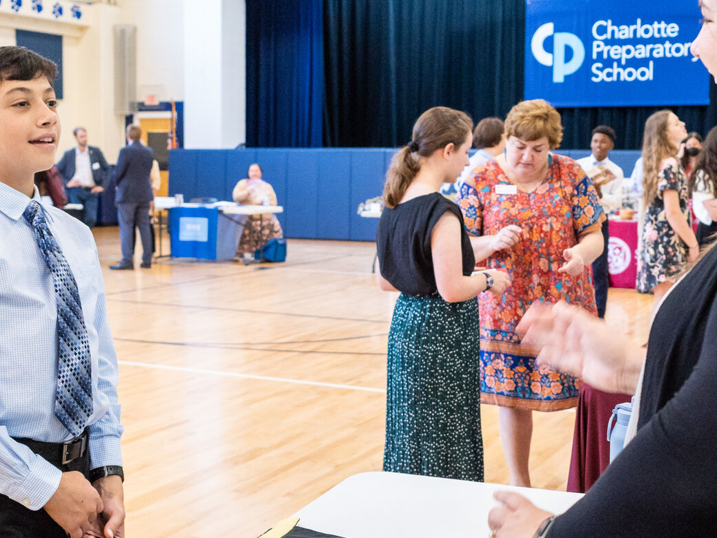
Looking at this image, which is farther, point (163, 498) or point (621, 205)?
point (621, 205)

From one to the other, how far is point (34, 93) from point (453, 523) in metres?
1.17

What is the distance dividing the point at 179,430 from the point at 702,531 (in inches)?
167

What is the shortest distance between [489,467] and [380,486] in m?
2.29

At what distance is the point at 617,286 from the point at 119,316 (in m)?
5.08

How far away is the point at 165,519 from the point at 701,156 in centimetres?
386

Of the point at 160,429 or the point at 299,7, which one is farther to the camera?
the point at 299,7

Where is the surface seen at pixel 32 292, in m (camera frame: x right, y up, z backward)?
(-0.59, -0.04, -1.76)

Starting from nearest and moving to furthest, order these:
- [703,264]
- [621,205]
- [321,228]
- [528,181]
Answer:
[703,264] < [528,181] < [621,205] < [321,228]

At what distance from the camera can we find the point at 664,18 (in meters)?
14.6

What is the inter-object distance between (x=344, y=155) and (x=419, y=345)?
12411 millimetres

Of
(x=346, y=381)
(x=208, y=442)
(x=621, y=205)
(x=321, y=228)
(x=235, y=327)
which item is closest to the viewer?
(x=208, y=442)

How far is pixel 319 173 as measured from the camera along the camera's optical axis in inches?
619

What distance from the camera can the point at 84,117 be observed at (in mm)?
17529

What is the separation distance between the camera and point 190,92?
1659cm

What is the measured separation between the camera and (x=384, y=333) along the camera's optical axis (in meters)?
7.50

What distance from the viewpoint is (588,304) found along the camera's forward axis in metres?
3.76

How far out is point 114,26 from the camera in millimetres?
17480

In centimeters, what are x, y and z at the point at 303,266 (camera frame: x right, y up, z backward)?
(-69, 4, -1210)

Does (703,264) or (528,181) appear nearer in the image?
(703,264)

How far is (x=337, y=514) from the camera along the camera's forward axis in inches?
75.3

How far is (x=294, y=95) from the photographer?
58.3 feet

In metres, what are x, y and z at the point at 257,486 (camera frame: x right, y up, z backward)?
(-0.42, -0.90, -3.98)
